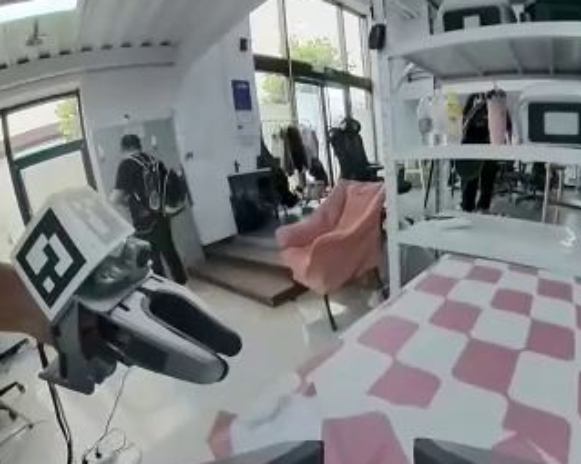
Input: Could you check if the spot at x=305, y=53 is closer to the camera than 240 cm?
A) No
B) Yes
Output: A
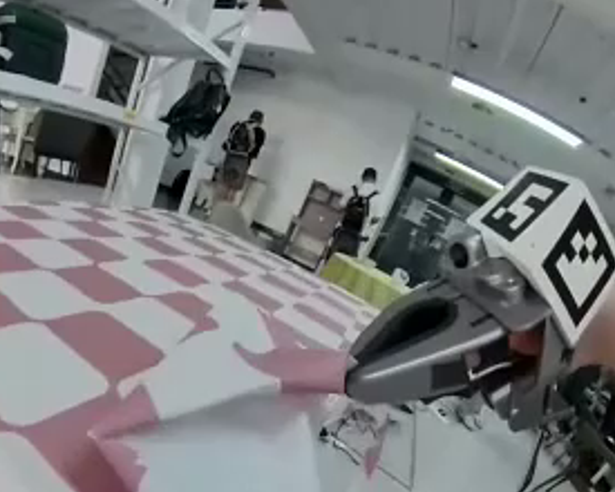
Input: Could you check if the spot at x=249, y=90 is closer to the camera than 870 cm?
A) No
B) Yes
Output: B
